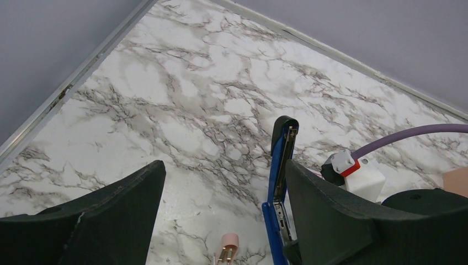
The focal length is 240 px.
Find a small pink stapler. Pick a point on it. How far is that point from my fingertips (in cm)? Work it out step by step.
Where the fingertips would meet: at (224, 165), depth ≈ 14.9 cm
Small pink stapler: at (228, 248), depth ≈ 29.7 cm
Forward = object depth − fingertip depth = 29.7 − 14.9 = 14.8 cm
Right of the fingertips ≈ -0.3 cm
Down from the fingertips ≈ 12.2 cm
Straight-line distance = √(forward² + right² + down²) = √(14.8² + (-0.3)² + 12.2²) = 19.2 cm
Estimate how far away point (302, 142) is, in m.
0.47
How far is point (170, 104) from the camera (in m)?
0.43
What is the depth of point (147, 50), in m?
0.47
